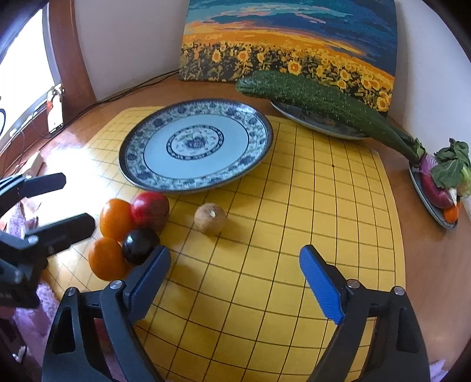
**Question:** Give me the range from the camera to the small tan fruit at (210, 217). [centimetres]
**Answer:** 12.3 cm

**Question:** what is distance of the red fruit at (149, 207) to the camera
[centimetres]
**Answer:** 11.8 cm

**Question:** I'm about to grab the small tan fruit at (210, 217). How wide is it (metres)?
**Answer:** 0.022 m

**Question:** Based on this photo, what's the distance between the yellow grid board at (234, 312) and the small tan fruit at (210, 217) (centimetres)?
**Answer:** 6.8 cm

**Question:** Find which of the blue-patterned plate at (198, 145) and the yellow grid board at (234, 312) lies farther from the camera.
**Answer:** The blue-patterned plate

